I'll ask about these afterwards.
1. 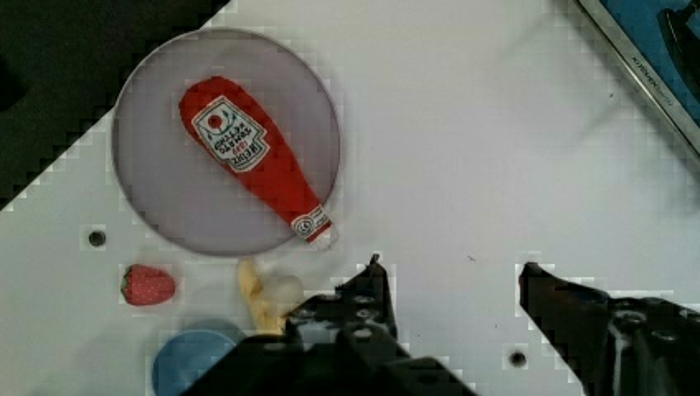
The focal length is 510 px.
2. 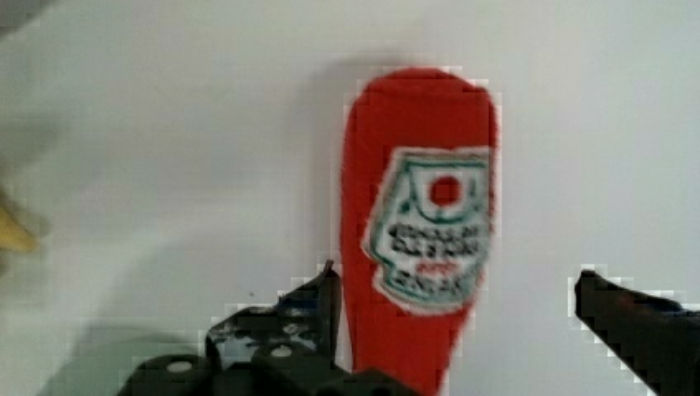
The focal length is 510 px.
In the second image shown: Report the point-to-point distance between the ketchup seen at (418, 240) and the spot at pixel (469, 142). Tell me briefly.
approx 4.0 cm
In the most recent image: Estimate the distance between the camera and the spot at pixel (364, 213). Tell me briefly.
Estimated at 19.1 cm.
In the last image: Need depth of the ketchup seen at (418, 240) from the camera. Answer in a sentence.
I'd estimate 18.8 cm.
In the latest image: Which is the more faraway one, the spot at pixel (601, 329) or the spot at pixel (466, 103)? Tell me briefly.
The spot at pixel (466, 103), by depth.
